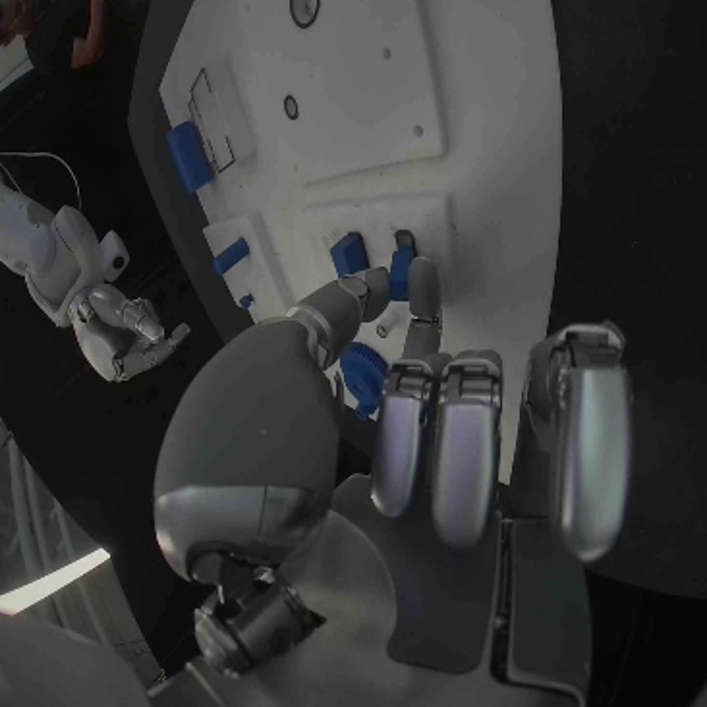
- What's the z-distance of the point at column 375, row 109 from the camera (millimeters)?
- 100 mm.
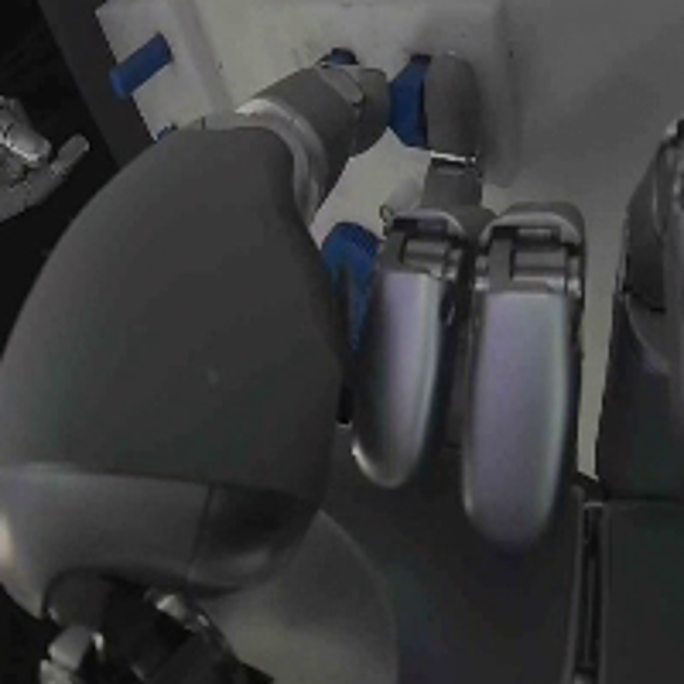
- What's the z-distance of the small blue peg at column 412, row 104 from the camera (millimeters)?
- 125 mm.
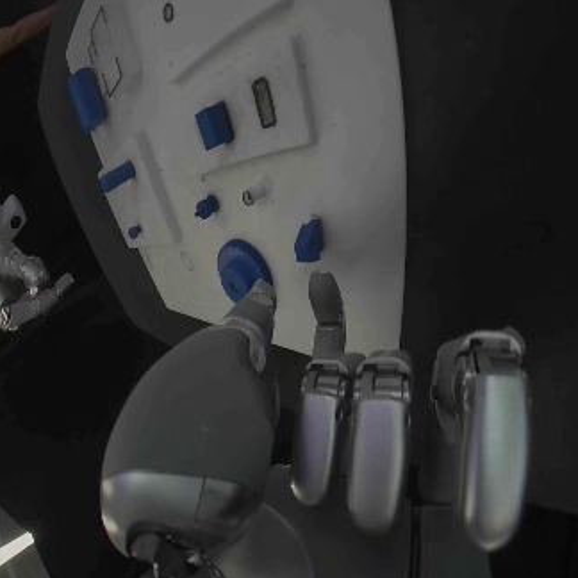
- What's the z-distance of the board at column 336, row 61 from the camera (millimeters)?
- 108 mm.
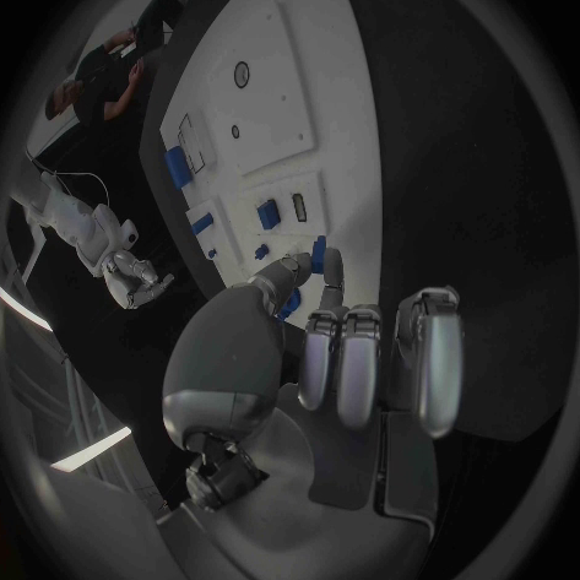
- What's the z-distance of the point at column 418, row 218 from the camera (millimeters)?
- 104 mm.
